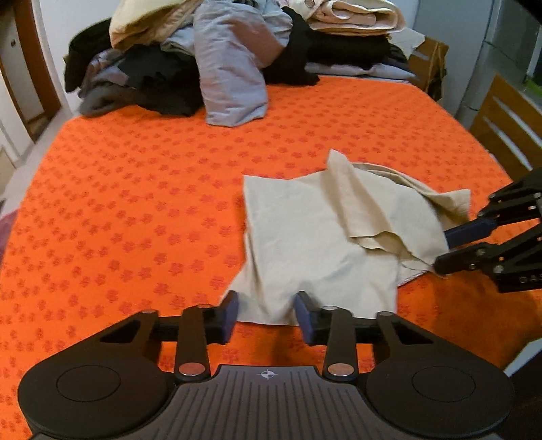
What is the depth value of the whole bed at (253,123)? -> I can't see the whole bed here.
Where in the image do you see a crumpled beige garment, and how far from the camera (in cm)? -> (315,230), 19.4 cm
